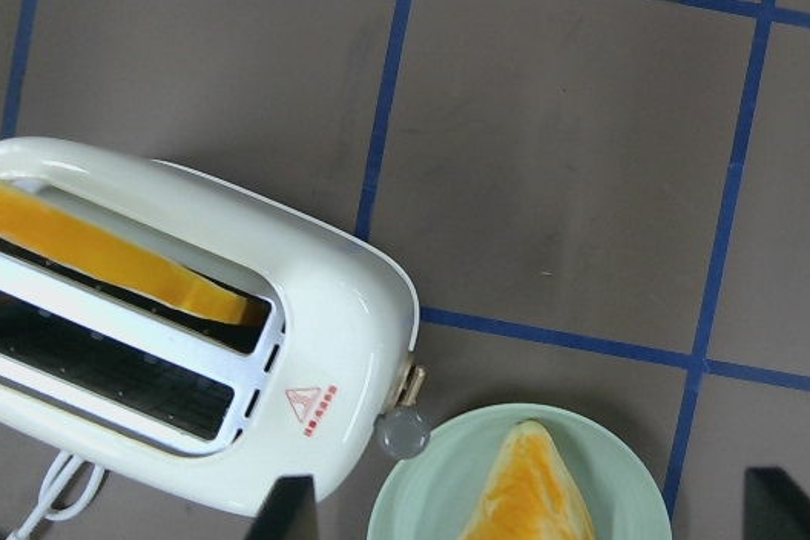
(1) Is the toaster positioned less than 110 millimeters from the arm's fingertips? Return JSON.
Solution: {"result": false}
